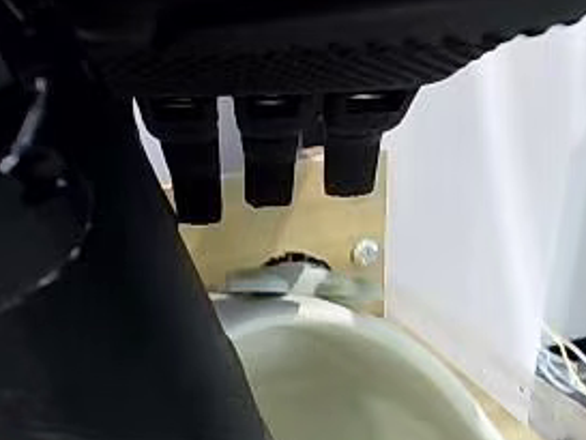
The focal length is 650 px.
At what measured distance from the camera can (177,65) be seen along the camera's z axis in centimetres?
6.8

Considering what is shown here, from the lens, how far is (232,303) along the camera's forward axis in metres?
0.163

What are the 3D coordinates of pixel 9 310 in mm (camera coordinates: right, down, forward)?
(-23, 7, 50)

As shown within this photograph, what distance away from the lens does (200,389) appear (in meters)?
0.064

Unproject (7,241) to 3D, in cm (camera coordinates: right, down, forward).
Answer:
(-2.3, 0.2, 4.9)

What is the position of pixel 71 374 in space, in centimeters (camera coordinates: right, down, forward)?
(-1.9, 1.4, 5.5)

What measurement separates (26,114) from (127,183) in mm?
11

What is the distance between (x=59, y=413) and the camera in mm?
55

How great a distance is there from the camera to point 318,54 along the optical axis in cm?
6.9

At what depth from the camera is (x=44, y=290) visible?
51 mm

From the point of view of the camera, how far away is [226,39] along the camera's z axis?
0.202 feet

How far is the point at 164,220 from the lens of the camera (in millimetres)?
63

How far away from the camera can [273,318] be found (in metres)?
0.161
